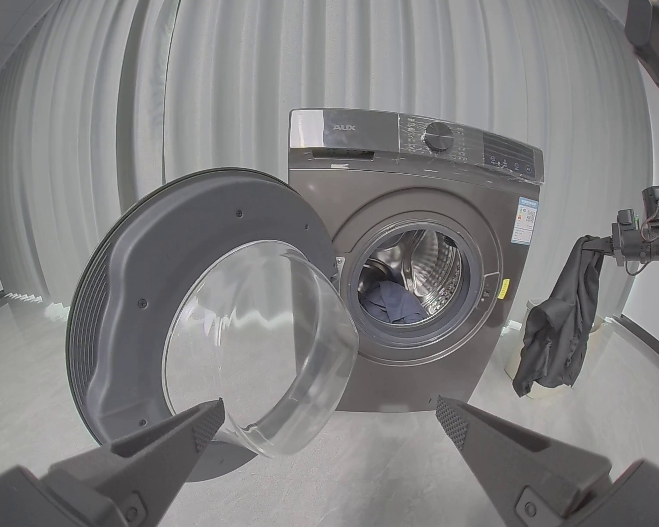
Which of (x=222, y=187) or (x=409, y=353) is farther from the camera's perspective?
(x=409, y=353)

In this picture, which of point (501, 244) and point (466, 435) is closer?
point (466, 435)

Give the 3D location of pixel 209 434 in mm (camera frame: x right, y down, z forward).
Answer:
(-52, 73, 74)

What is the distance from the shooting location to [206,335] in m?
0.21

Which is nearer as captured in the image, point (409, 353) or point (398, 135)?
point (398, 135)

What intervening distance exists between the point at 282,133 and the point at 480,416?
3.489 feet

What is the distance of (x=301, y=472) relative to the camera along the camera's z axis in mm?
454

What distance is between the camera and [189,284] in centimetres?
18.9

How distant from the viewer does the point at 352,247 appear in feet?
1.62

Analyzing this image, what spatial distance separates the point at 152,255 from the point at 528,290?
64.58 inches

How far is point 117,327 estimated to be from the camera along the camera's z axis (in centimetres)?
13.1

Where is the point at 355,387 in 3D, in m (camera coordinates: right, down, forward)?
(0.078, 0.362, 0.606)

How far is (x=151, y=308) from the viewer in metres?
0.16

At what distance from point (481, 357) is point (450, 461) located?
329 millimetres

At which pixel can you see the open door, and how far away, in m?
(203,302), 0.204 m

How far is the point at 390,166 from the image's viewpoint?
1.402 ft

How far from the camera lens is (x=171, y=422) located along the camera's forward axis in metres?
0.06

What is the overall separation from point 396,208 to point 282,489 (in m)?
0.74
